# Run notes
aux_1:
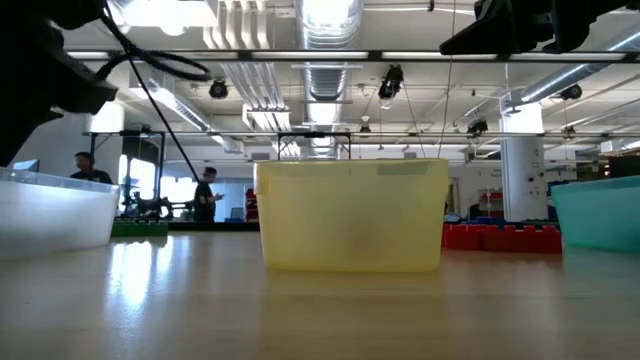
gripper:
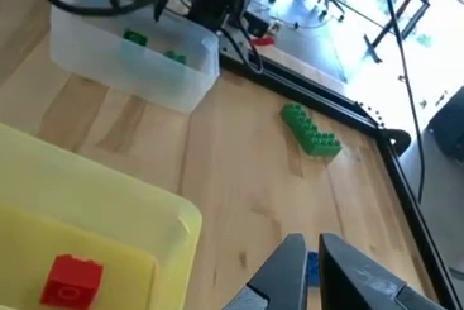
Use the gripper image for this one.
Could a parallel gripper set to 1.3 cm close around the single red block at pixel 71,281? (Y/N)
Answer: N
